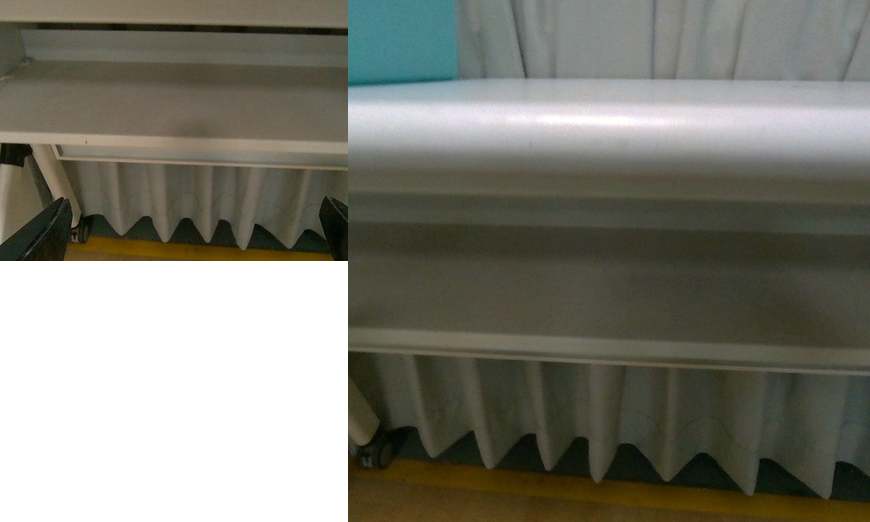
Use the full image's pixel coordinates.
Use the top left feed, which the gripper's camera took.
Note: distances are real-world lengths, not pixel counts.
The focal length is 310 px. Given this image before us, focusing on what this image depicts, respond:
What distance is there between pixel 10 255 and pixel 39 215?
1.5cm

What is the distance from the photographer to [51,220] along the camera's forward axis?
0.275ft

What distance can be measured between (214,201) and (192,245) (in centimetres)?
12.1

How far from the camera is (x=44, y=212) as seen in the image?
0.09m

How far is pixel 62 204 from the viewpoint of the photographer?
0.301ft

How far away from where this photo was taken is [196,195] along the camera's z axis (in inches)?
30.04

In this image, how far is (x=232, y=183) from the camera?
754 millimetres

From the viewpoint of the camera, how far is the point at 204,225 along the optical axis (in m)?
0.75

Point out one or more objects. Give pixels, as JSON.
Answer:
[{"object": "grey under-shelf", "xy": [171, 110]}]

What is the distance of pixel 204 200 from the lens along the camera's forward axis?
735 mm

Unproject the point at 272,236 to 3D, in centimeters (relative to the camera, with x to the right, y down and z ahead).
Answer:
(24.1, 26.1, 76.4)

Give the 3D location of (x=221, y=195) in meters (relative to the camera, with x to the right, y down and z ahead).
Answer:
(0.115, 0.162, 0.767)

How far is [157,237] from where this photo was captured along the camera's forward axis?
76.0 centimetres
